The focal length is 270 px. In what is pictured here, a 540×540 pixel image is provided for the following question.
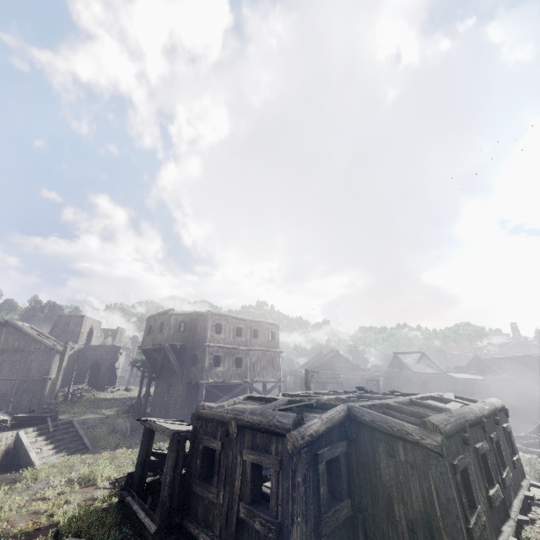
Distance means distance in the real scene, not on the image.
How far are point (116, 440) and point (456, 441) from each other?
19.4 meters

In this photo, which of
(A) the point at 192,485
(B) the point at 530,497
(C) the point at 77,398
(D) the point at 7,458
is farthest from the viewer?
(C) the point at 77,398

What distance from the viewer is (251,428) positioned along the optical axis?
725cm

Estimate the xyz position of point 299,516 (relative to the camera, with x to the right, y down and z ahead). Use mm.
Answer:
(607, 5149, 5633)

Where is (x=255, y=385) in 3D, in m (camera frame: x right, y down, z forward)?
(-3.28, 25.55, 59.91)

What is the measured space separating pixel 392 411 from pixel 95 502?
36.4ft

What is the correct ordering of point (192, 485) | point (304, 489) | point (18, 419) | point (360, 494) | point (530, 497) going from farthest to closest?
point (18, 419) > point (530, 497) > point (192, 485) > point (360, 494) > point (304, 489)

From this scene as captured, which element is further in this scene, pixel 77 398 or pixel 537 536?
pixel 77 398

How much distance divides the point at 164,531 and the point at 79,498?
4.93 m

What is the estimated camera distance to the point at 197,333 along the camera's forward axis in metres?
23.6

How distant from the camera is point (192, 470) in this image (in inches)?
336

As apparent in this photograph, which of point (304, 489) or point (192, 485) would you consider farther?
point (192, 485)

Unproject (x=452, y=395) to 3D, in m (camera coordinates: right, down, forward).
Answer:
(8.52, 5.84, 12.59)

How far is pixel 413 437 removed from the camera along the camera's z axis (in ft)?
21.4

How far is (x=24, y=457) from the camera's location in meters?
13.2

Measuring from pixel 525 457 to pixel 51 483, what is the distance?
28.8m

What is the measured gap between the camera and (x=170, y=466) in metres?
8.48

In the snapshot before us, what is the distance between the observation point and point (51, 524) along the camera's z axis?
28.0 ft

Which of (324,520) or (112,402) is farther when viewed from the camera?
(112,402)

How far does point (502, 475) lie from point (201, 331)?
1979cm

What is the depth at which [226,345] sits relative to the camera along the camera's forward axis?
23766 mm

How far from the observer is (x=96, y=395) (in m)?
38.2

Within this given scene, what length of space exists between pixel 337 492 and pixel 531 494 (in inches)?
339
